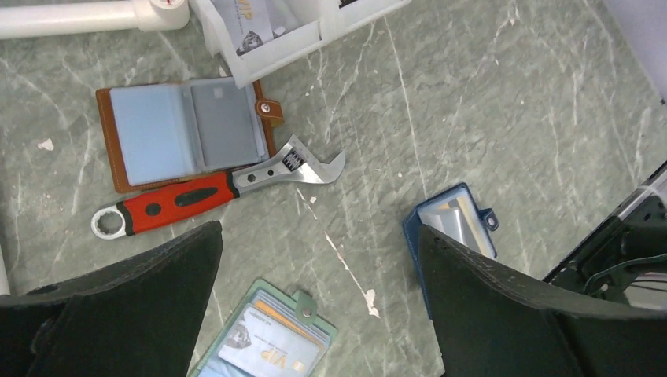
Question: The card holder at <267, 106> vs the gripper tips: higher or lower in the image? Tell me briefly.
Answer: In the image, the card holder at <267, 106> appears higher than the gripper tips.

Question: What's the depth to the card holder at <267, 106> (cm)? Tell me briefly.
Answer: Depth: 34.6 cm.

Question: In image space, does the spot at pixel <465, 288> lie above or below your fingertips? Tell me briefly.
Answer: In the image, the spot at pixel <465, 288> is below the fingertips.

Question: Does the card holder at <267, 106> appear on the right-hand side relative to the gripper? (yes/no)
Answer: No

